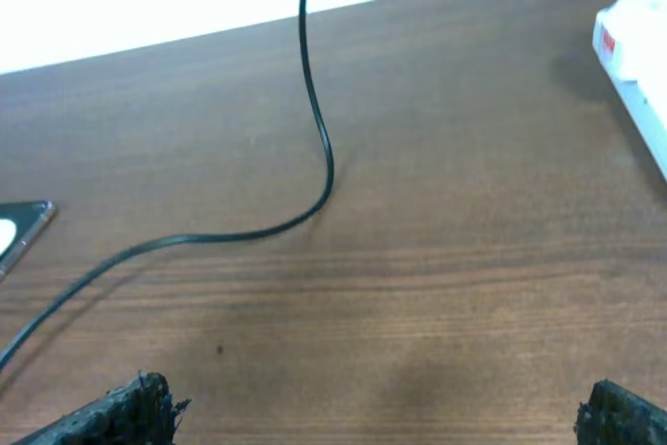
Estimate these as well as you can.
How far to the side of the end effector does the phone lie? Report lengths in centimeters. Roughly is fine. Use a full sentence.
Compared with the fingertips, the phone sits off to the side by 29 cm left.
